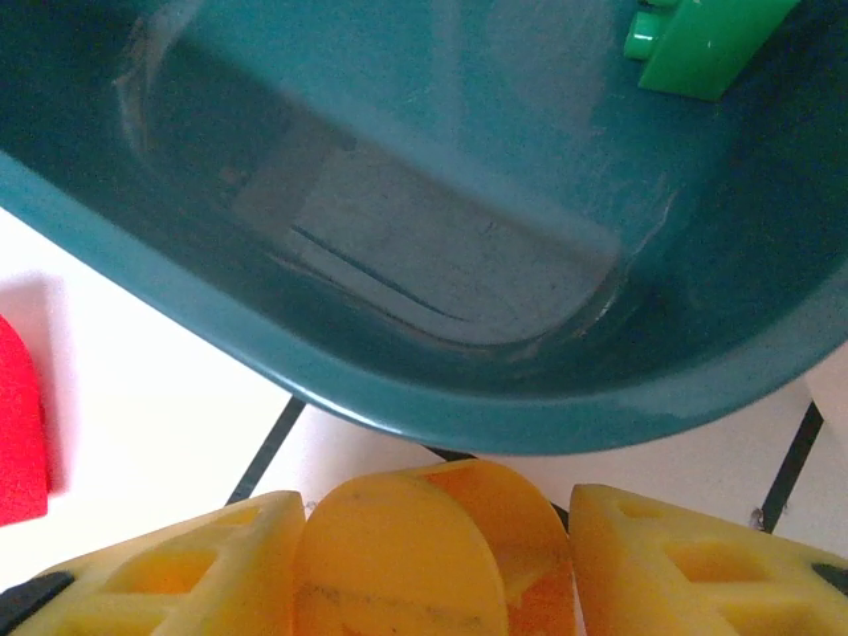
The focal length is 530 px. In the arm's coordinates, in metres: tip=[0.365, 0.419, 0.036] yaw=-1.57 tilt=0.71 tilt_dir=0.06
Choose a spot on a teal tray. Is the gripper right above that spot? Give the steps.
Teal tray: at (437, 411)
Going straight down, the gripper lands at: (435, 516)
Error right in the picture ≈ 0.003 m
Error up in the picture ≈ 0.015 m
Picture right, in the arm's axes = (cos(yaw), sin(yaw)) = (cos(-1.57), sin(-1.57)) = (0.001, -1.000)
Picture up, in the arm's axes = (-sin(yaw), cos(yaw)) = (1.000, 0.001)
Move = error right × picture right + error up × picture up = 0.003 × (0.001, -1.000) + 0.015 × (1.000, 0.001) = (0.015, -0.003) m
Goal = tip + move = (0.365, 0.419) + (0.015, -0.003) = (0.380, 0.416) m
Distance to move = √(0.015² + (-0.003)²) = 0.015 m
Lined up (within 0.02 m)? 0.015 < 0.02, so yes
